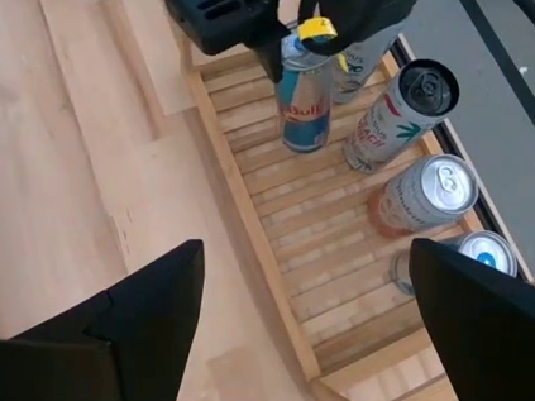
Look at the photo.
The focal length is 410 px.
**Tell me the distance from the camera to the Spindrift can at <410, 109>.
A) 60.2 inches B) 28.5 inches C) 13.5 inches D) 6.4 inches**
C

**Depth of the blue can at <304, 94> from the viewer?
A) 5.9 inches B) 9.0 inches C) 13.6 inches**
C

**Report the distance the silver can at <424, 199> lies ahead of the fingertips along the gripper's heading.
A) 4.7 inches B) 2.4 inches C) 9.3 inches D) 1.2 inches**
C

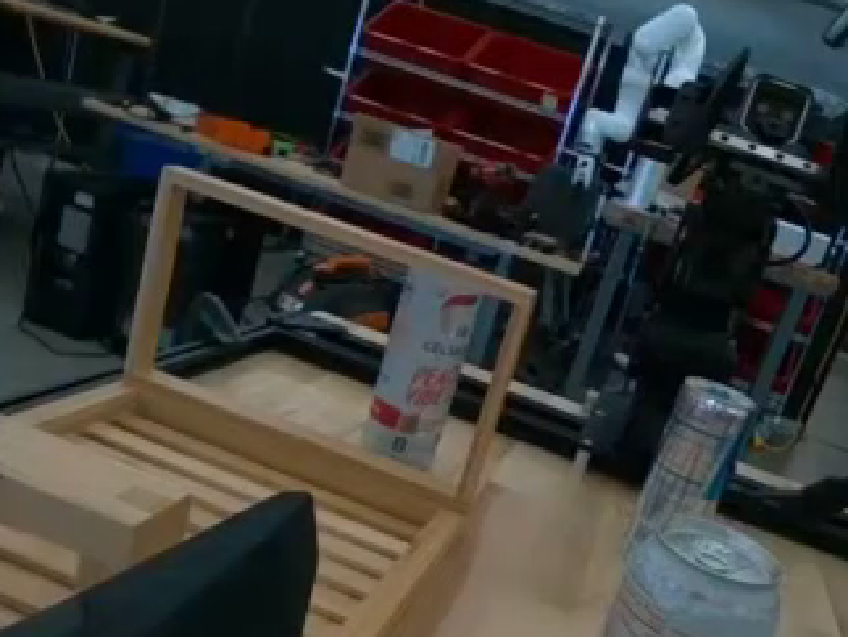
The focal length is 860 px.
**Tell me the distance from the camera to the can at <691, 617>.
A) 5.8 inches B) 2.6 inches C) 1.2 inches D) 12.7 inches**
D

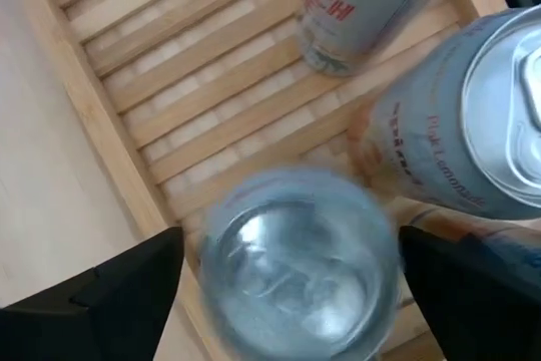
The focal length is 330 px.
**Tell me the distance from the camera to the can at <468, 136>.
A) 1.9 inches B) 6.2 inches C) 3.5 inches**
C

